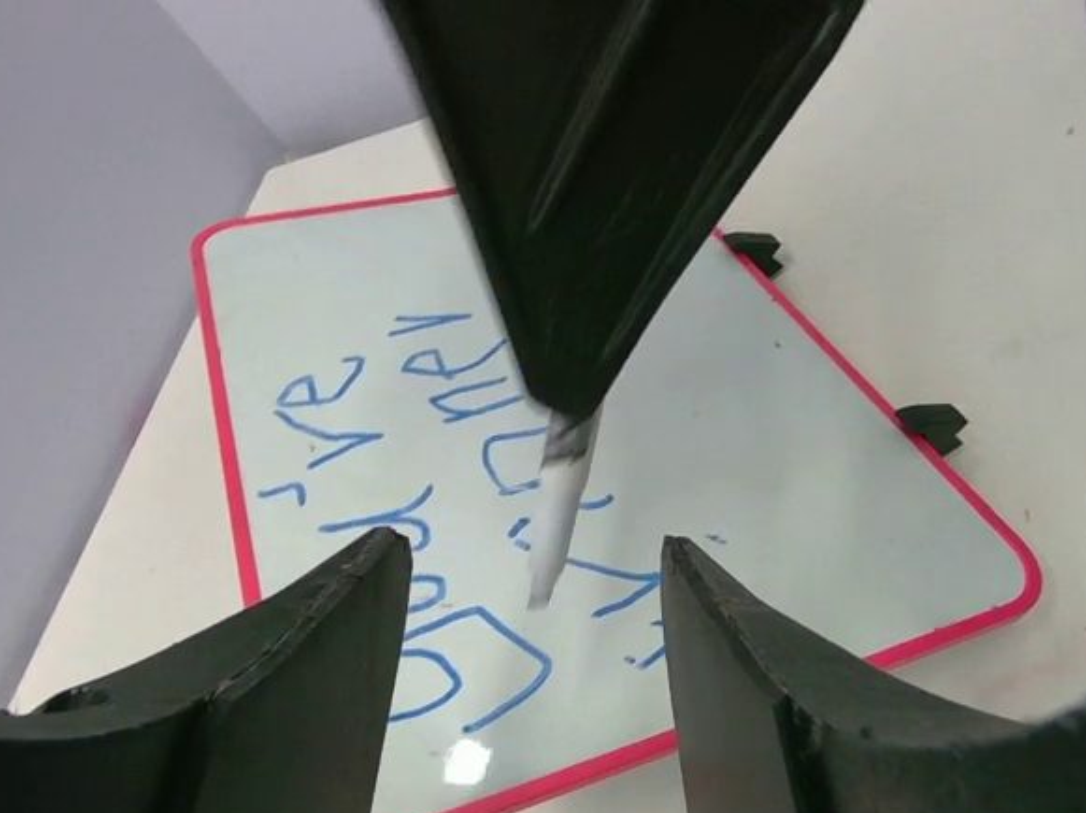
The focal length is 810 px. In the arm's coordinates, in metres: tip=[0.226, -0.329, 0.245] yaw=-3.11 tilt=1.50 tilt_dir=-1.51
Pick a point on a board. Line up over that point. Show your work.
Board: at (382, 425)
Going straight down, the gripper lands at: (786, 803)
Offset right in the picture ≈ -0.118 m
Offset up in the picture ≈ 0.131 m
Picture right, in the arm's axes = (cos(yaw), sin(yaw)) = (cos(-3.11), sin(-3.11)) = (-1.000, -0.032)
Picture up, in the arm's axes = (-sin(yaw), cos(yaw)) = (0.032, -1.000)
Move = offset right · picture right + offset up · picture up = -0.118 · (-1.000, -0.032) + 0.131 · (0.032, -1.000) = (0.122, -0.127) m
Goal = tip + move = (0.226, -0.329) + (0.122, -0.127) = (0.348, -0.456) m
Length of the move = √(0.122² + (-0.127)²) = 0.176 m
Lined up to begin with (within 0.02 m)? 0.176 ≥ 0.02, so no
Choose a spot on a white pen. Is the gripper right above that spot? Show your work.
White pen: at (569, 438)
Going straight down, the gripper lands at: (786, 803)
Offset right in the picture ≈ 0.010 m (as if seen from straight overhead; perspective puts the point's pixel left of the landing spot)
Offset up in the picture ≈ 0.021 m
Picture right, in the arm's axes = (cos(yaw), sin(yaw)) = (cos(-3.11), sin(-3.11)) = (-1.000, -0.032)
Picture up, in the arm's axes = (-sin(yaw), cos(yaw)) = (0.032, -1.000)
Move = offset right · picture right + offset up · picture up = 0.010 · (-1.000, -0.032) + 0.021 · (0.032, -1.000) = (-0.009, -0.021) m
Goal = tip + move = (0.226, -0.329) + (-0.009, -0.021) = (0.217, -0.350) m
Length of the move = √((-0.009)² + (-0.021)²) = 0.023 m
Lined up (within 0.02 m)? 0.023 ≥ 0.02, so no
